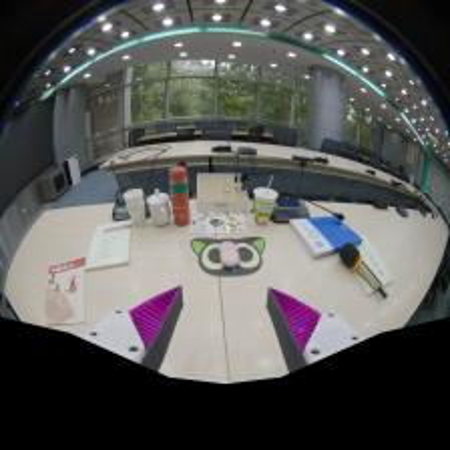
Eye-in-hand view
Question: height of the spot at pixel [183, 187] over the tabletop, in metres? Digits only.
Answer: 0.158

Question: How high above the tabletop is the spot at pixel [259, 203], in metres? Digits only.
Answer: 0.105

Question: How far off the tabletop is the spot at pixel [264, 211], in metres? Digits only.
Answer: 0.071

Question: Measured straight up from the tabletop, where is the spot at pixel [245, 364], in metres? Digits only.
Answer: 0.000

